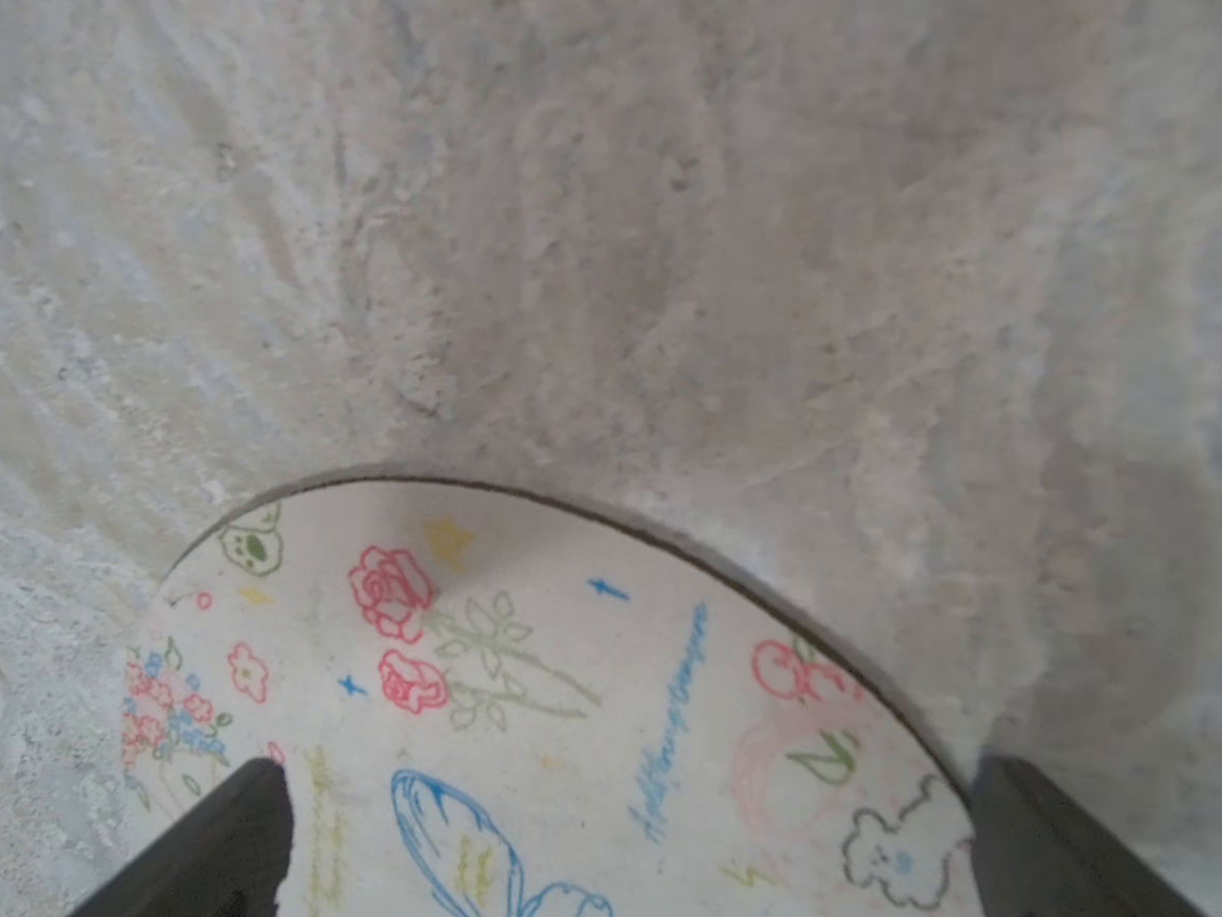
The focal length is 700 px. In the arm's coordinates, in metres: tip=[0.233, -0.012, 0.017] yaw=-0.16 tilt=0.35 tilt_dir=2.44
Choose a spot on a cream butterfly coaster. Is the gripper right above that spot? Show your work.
Cream butterfly coaster: at (544, 703)
Going straight down, the gripper lands at: (654, 733)
Error right in the image ≈ -0.017 m
Error up in the image ≈ 0.000 m
Image right, in the arm's axes = (cos(yaw), sin(yaw)) = (cos(-0.16), sin(-0.16)) = (0.987, -0.159)
Image up, in the arm's axes = (-sin(yaw), cos(yaw)) = (0.159, 0.987)
Move = error right * image right + error up * image up = -0.017 * (0.987, -0.159) + 0.000 * (0.159, 0.987) = (-0.017, 0.003) m
Goal = tip + move = (0.233, -0.012) + (-0.017, 0.003) = (0.216, -0.009) m
Length of the move = sqrt((-0.017)^2 + 0.003^2) = 0.017 m
Lined up (within 0.02 m)? 0.017 < 0.02, so yes
